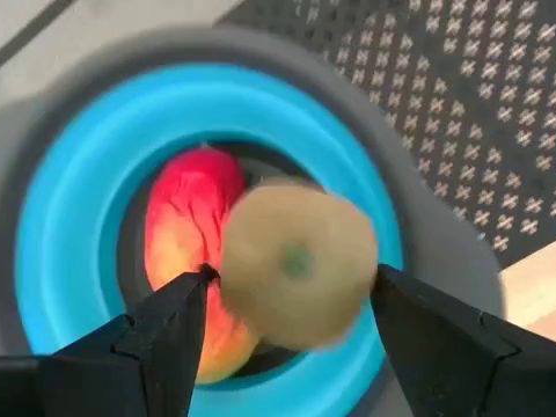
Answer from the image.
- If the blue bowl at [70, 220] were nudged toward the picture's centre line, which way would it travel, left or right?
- right
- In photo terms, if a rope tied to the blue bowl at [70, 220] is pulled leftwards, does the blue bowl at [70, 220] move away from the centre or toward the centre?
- away from the centre
